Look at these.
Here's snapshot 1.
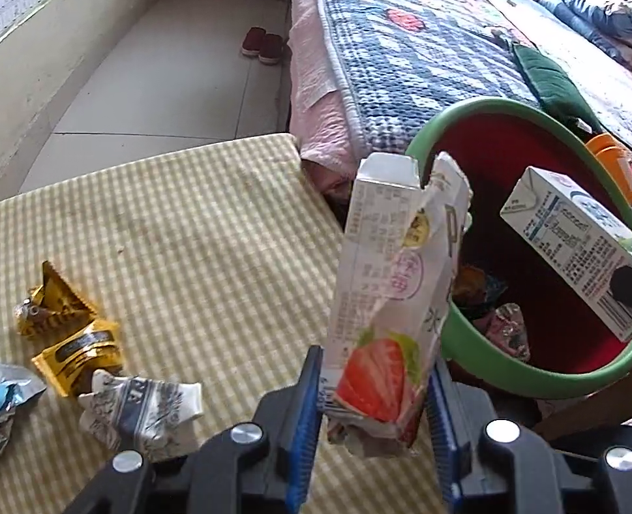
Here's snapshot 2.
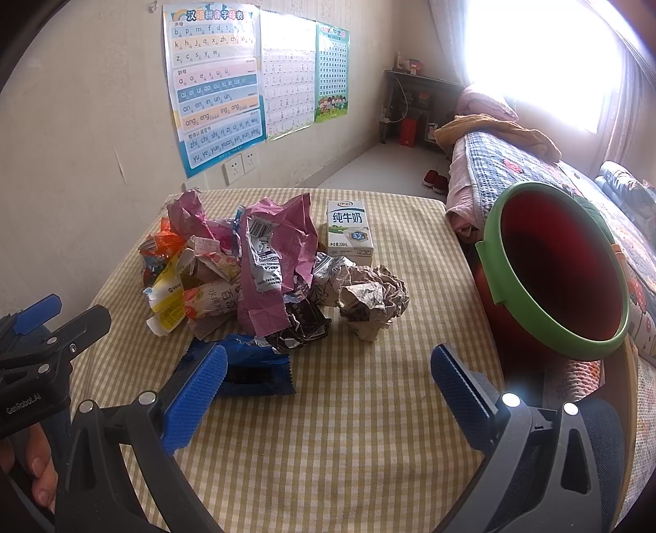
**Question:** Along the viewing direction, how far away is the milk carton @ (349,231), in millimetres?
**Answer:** 296

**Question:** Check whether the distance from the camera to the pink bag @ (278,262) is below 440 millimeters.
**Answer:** Yes.

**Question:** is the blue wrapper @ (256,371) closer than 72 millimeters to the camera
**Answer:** No.

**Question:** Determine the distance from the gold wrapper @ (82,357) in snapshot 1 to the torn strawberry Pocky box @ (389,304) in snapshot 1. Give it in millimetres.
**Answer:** 202

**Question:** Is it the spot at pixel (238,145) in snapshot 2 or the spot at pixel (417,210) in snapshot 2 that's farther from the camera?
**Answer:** spot at pixel (238,145) in snapshot 2

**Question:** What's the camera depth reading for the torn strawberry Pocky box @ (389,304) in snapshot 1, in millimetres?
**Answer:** 91

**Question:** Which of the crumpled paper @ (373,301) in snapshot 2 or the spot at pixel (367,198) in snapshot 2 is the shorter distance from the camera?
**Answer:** crumpled paper @ (373,301) in snapshot 2

